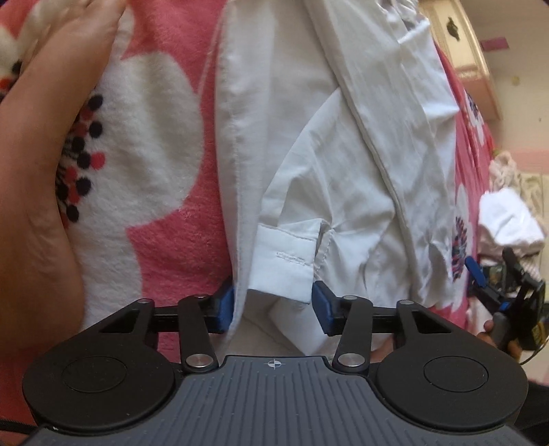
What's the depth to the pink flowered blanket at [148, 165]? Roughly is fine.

Somewhere near 132 millimetres.

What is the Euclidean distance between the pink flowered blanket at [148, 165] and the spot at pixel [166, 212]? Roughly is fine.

Approximately 30 millimetres.

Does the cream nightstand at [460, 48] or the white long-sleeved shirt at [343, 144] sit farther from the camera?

It would be the cream nightstand.

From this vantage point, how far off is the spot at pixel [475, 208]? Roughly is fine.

Around 470 millimetres.

